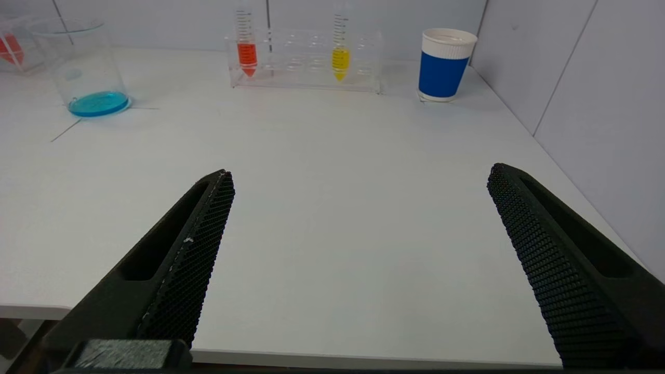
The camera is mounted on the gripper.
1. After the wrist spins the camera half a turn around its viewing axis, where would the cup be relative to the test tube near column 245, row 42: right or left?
Left
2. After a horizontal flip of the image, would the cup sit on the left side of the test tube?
Yes
